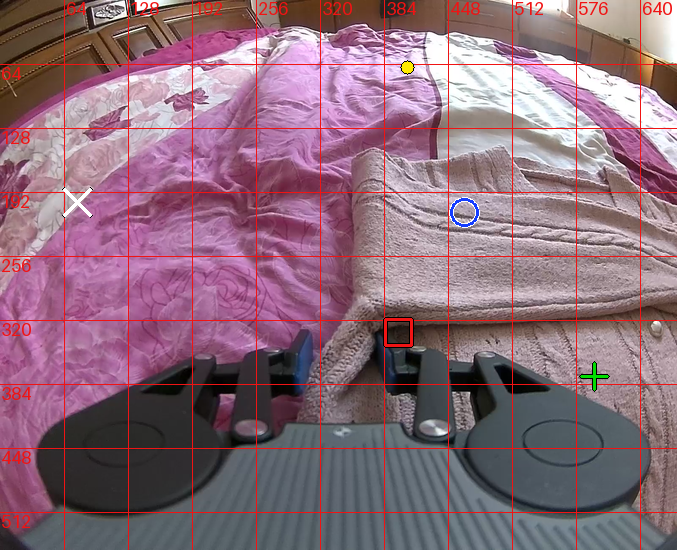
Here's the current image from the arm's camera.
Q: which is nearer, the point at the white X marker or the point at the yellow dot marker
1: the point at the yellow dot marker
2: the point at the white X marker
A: 2
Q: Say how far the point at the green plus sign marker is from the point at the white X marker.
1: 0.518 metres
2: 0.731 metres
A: 1
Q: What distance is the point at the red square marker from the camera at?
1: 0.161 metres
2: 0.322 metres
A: 1
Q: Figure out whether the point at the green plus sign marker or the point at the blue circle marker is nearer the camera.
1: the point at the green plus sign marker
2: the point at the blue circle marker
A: 1
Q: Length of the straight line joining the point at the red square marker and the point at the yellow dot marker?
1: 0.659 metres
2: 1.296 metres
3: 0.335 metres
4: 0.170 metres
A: 1
